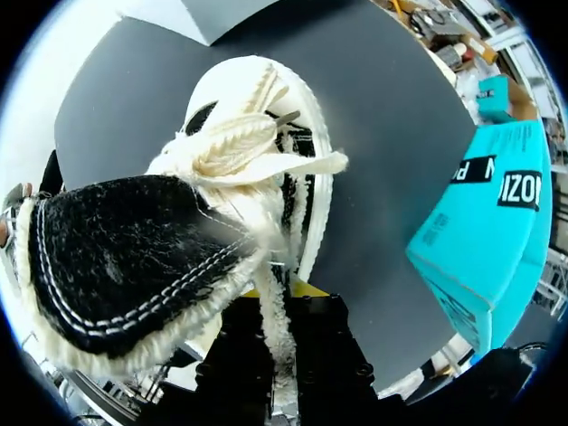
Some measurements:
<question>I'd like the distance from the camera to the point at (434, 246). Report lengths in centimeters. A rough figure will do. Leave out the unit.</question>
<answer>17</answer>
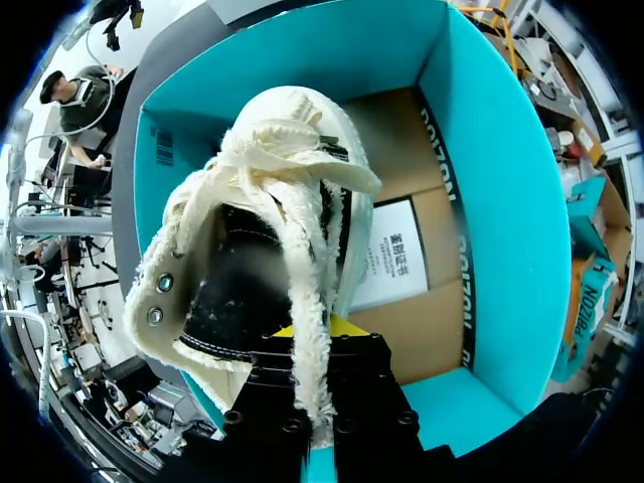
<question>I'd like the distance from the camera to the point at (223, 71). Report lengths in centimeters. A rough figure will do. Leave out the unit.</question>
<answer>12</answer>
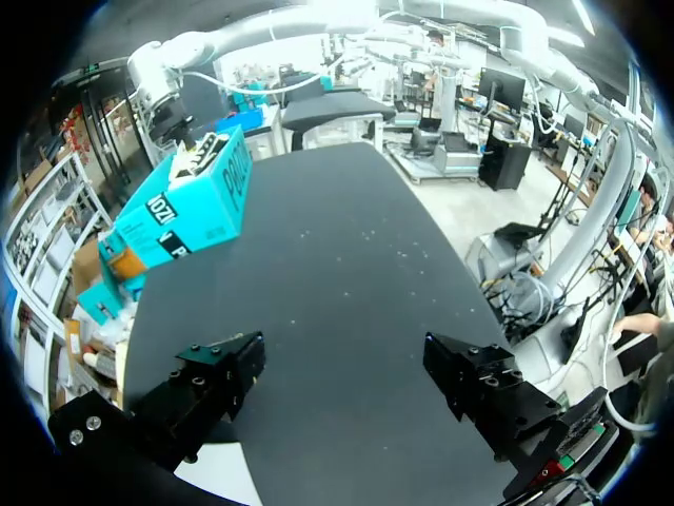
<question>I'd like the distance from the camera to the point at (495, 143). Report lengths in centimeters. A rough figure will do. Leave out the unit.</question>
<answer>150</answer>
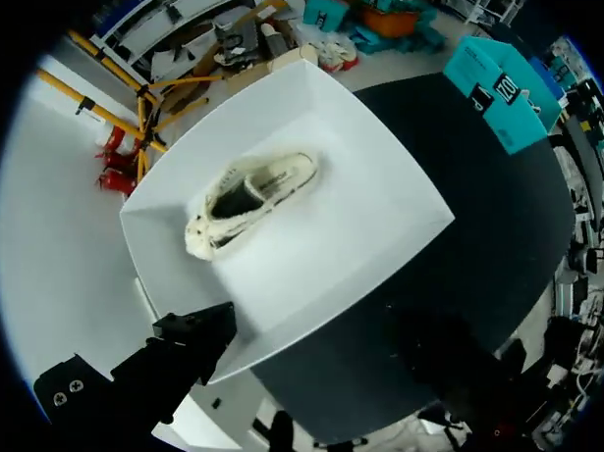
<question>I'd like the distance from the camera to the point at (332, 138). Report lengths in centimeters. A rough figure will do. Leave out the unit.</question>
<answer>35</answer>
